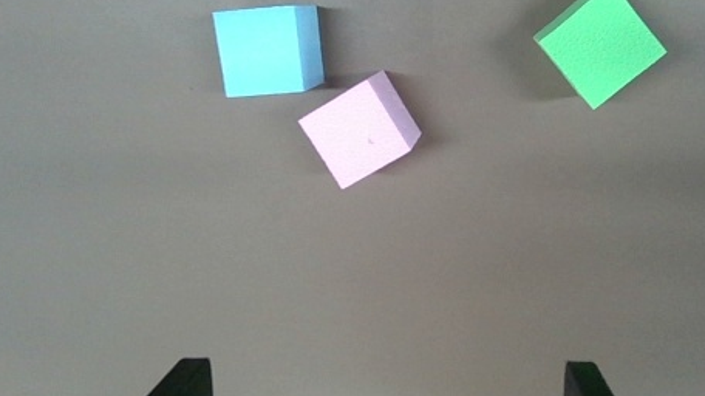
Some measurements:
Operator: 4.3 centimetres wide hole, the green block at (600, 45) pass or not
(Y/N)
Robot: N
Operator: In this picture, how far from the camera is the blue block at (268, 45)?
Robot: 42.3 centimetres
